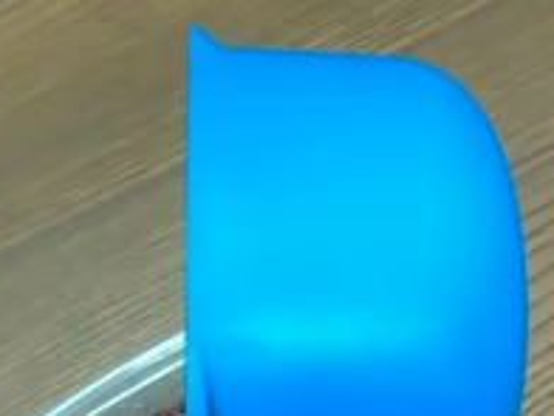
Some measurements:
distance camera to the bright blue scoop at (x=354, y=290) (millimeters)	96
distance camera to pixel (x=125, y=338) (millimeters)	426
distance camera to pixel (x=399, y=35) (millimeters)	506
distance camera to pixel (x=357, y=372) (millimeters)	95
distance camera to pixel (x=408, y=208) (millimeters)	102
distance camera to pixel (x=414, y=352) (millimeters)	96
